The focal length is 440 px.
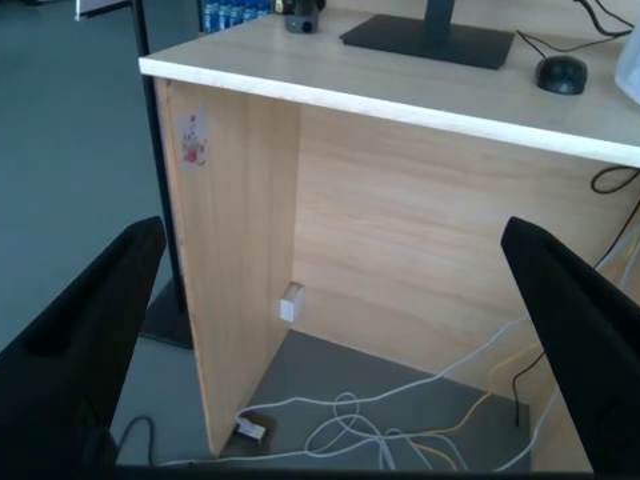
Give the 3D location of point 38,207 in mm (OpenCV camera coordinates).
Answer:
(-1247, -143, 1846)

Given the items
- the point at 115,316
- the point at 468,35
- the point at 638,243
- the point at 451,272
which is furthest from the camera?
the point at 451,272

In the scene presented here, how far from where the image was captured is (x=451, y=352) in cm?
117.9

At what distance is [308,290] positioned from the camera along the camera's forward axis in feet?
4.024

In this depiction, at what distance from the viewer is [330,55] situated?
1.839 ft

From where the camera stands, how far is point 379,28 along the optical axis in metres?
0.651

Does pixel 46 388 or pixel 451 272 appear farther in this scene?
pixel 451 272

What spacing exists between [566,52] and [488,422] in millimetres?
889

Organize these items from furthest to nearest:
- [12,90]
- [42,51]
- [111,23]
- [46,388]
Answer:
[111,23]
[42,51]
[12,90]
[46,388]

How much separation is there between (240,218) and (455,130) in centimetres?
49.6

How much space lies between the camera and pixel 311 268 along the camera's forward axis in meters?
1.180

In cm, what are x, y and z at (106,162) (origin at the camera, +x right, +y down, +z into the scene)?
(-107.5, -38.8, 211.6)

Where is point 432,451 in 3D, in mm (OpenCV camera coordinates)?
(277, 528, 1080)

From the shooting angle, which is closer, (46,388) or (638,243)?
(46,388)

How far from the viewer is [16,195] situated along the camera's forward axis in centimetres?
189.8

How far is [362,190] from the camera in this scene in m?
1.004

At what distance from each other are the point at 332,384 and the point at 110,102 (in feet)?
7.555

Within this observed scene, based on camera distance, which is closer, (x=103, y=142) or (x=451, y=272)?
(x=451, y=272)

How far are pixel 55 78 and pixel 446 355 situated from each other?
310.0 centimetres

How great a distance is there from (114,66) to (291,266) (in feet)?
8.792

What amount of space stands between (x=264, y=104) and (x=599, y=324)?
0.759 m

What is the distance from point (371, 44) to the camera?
0.602 meters

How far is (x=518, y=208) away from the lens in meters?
0.918
